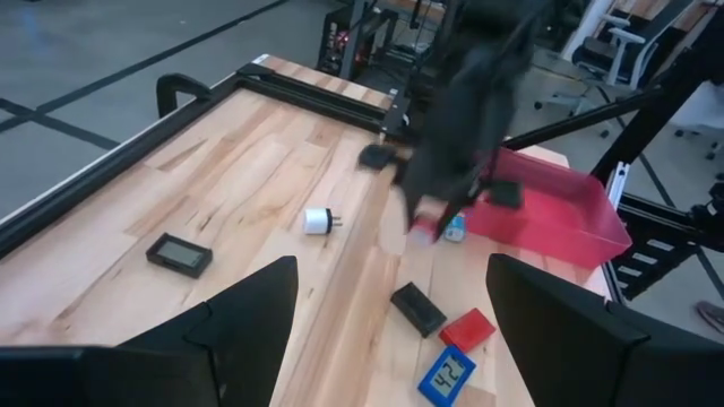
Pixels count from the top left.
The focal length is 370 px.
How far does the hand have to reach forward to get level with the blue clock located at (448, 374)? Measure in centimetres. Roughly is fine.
21 cm.

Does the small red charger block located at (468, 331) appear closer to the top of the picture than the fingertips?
No.

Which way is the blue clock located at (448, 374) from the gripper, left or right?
Right.

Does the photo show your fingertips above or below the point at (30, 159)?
Below.

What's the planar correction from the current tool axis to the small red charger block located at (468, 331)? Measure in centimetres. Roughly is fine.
Right by 11 cm / down by 23 cm.

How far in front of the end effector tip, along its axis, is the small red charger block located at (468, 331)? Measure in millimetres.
257 mm.

